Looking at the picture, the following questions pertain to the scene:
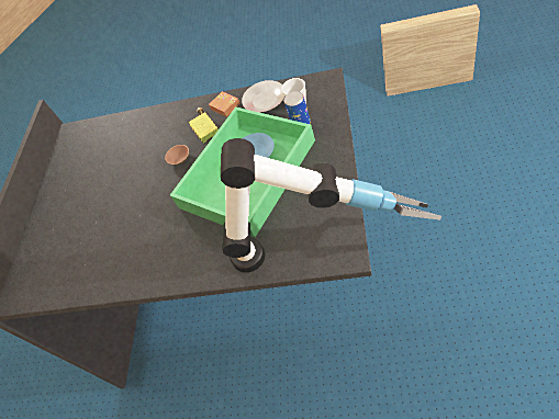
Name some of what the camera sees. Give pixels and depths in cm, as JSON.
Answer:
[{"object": "sponge", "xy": [203, 127], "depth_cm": 168.5}, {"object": "can", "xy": [297, 108], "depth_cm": 152.7}, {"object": "plate", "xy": [263, 95], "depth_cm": 175.2}, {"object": "box", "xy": [224, 104], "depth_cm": 173.9}]

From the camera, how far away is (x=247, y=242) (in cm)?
125.2

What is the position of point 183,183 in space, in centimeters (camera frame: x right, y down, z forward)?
(-30.5, -8.2, 151.2)

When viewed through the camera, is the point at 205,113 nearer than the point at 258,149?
No

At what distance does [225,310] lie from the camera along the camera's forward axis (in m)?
2.240

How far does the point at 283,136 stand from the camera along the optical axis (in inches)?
63.44

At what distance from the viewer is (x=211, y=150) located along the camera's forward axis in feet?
5.196

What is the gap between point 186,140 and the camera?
1721mm

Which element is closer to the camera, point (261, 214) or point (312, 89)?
point (261, 214)

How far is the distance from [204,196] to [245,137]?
9.97 inches

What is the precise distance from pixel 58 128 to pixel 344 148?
119.6cm

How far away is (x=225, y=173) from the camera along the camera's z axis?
0.999 meters

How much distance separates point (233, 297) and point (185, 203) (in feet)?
2.980

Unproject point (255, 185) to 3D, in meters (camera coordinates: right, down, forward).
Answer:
(-0.078, -0.076, 1.520)

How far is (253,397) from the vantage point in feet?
6.521

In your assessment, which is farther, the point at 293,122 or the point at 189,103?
the point at 189,103

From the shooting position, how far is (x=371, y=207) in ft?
3.828

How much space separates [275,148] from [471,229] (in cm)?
110.5
